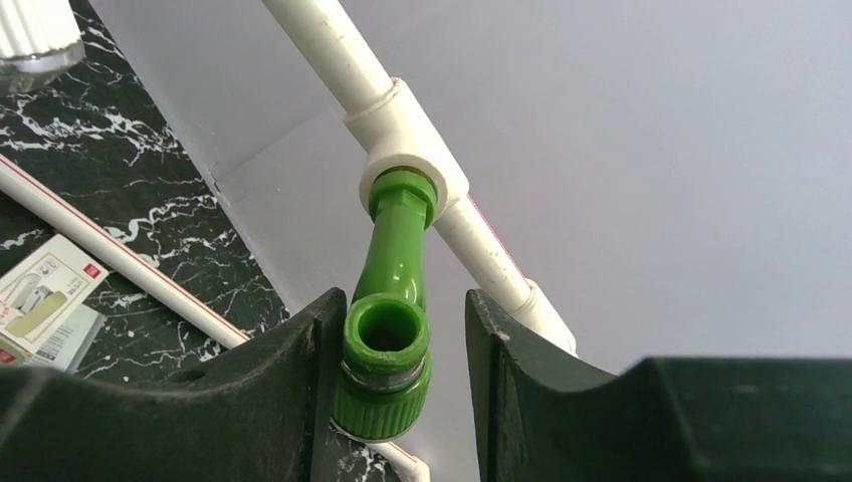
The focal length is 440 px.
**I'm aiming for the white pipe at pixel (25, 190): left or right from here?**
Aligning the TCP with the white pipe at pixel (25, 190) requires a shift to the left.

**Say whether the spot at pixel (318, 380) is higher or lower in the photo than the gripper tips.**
The spot at pixel (318, 380) is lower in the photo.

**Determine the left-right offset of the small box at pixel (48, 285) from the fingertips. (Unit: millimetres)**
The left/right gap between the gripper fingers and the small box at pixel (48, 285) measures 307 millimetres to the left.

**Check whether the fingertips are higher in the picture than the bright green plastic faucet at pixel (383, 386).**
Yep.

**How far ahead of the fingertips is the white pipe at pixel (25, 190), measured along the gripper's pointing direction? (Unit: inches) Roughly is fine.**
The axial distance from the jaws to the white pipe at pixel (25, 190) is 9 inches.

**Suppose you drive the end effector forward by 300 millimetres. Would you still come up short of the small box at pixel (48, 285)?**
Nope

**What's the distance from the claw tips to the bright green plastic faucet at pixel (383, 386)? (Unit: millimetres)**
The bright green plastic faucet at pixel (383, 386) lies roughly 44 millimetres from the fingertips.

